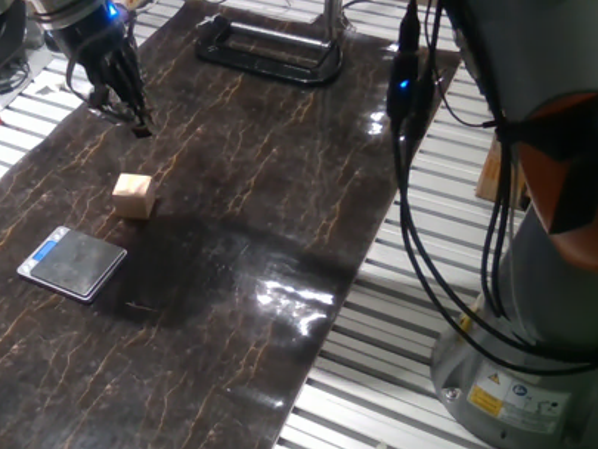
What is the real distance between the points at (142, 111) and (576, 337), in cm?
54.5
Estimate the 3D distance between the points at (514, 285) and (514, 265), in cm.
2.1
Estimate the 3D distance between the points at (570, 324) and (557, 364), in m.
0.04
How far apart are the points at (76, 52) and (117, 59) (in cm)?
6.3
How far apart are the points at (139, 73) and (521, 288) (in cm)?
50.1
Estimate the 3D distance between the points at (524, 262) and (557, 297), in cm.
4.6
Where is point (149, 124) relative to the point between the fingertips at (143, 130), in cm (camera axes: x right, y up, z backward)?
0.8, 0.7, 0.1
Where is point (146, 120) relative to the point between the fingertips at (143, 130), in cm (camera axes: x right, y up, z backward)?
0.4, 1.2, 0.6
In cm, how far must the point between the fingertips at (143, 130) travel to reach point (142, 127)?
1.9
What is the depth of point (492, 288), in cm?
70.3
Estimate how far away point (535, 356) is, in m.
0.68
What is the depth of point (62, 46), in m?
0.73
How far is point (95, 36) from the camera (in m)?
0.72
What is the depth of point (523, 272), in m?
0.68
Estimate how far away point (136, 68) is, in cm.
82.5
